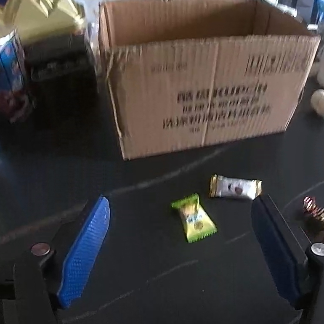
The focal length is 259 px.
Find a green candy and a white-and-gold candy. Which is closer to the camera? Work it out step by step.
Green candy: pixel (194, 217), depth: about 24.9 cm
White-and-gold candy: pixel (235, 186), depth: about 27.7 cm
Comparison: 24.9 < 27.7
Closer to the camera: green candy
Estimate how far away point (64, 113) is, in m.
0.37
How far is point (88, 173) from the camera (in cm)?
29.6
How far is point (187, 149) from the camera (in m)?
0.33
